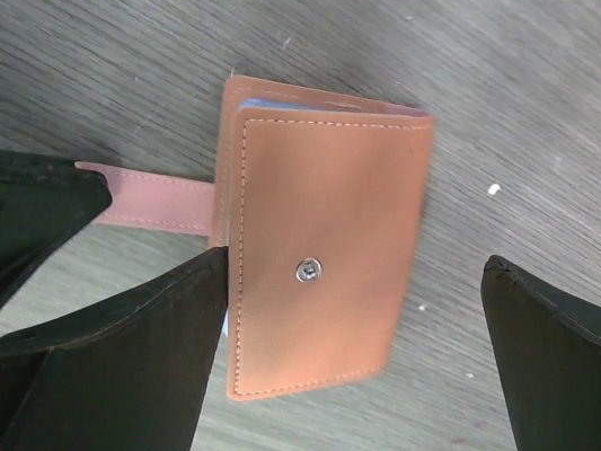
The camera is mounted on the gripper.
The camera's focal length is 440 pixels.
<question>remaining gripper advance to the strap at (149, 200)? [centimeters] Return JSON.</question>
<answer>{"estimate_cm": 2.8}</answer>
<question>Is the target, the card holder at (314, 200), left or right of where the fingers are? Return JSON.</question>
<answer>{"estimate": "left"}</answer>
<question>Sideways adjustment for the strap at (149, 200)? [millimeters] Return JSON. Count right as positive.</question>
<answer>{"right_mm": -79}</answer>
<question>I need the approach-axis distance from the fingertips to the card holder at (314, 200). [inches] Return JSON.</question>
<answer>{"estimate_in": 0.5}</answer>
